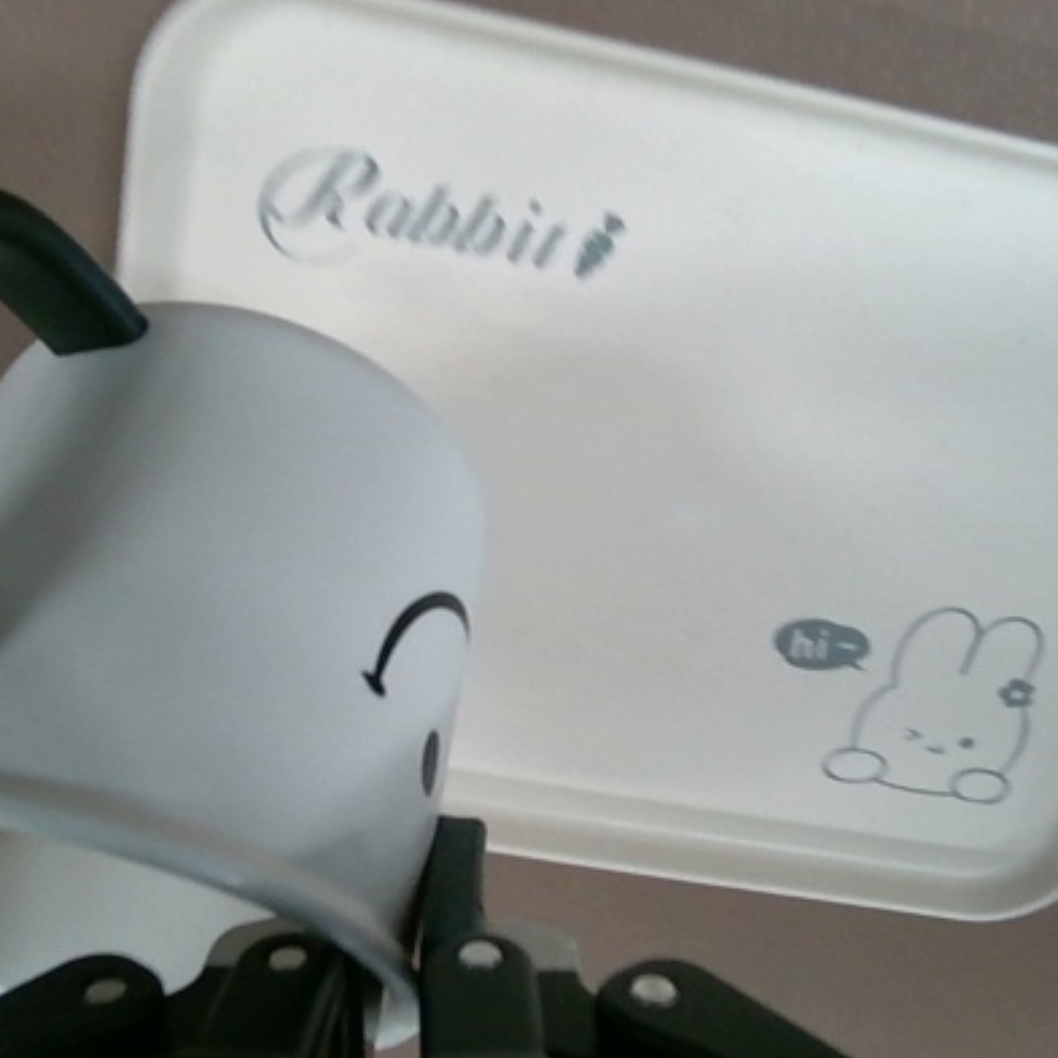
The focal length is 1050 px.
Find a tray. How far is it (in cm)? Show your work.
Position in the image: (892, 434)
Edge pixels: (586, 862), (771, 81)
Size in pixels = sqrt((771 - 586)^2 + (862 - 81)^2) = 803 px
Real size ≈ 22.1 cm
Depth = focal length * real size / size in pixels = 1050 * 22.1 / 803 = 28.9 cm
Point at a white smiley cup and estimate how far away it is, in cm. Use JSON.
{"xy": [138, 717], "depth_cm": 12.2}
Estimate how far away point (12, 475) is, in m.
0.14
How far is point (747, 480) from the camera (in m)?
0.28
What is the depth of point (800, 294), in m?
0.26
